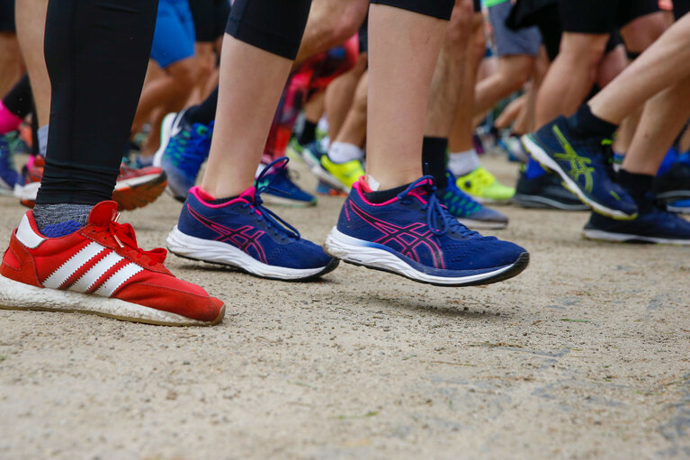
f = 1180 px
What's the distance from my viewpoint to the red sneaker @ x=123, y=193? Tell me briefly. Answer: Around 6.5 ft.
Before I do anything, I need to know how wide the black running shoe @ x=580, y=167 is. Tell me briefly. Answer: I'd put it at 0.4 ft.
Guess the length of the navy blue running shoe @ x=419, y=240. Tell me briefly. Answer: Around 0.8 ft, longest side.
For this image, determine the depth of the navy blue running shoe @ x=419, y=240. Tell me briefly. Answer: I'd estimate 5.1 ft.
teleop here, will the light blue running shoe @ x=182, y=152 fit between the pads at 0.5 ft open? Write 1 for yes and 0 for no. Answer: 1
